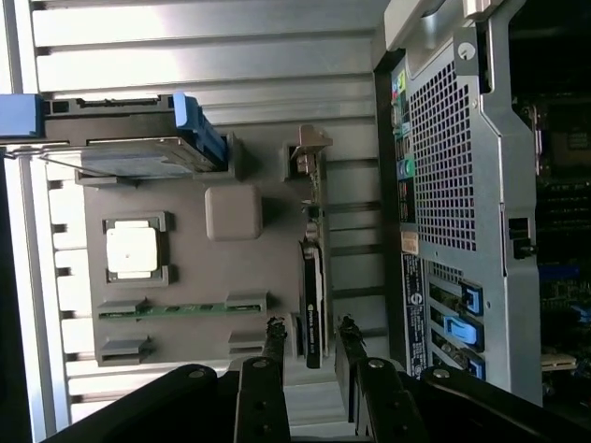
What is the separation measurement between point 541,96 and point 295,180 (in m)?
0.231

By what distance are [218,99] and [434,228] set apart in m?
0.219

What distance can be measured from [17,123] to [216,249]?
18.5 centimetres

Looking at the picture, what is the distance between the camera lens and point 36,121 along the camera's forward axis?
0.572 feet

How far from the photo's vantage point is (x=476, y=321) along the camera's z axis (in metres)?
0.203

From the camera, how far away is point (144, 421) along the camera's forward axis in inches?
3.12

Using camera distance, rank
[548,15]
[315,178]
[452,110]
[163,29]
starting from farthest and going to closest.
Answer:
[163,29] → [548,15] → [315,178] → [452,110]

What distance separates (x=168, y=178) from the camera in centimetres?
32.7

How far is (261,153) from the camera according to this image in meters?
0.335

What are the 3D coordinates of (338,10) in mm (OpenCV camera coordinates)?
(39, -193, 337)

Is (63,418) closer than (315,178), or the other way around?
(315,178)

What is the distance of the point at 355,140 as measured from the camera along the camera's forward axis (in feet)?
1.117

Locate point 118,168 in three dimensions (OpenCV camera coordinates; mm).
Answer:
(-124, -37, 256)

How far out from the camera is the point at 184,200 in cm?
32.9

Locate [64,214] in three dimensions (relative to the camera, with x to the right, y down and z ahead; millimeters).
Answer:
(-211, -6, 333)

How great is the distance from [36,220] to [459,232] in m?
0.353

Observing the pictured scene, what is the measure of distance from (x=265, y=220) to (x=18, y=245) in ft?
0.742

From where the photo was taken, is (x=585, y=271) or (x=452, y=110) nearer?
(x=452, y=110)

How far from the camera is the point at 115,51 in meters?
0.332

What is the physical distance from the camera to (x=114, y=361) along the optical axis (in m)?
0.307

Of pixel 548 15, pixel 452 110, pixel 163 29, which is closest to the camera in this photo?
pixel 452 110

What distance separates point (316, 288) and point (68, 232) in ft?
0.777

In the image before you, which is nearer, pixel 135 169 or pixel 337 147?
pixel 135 169
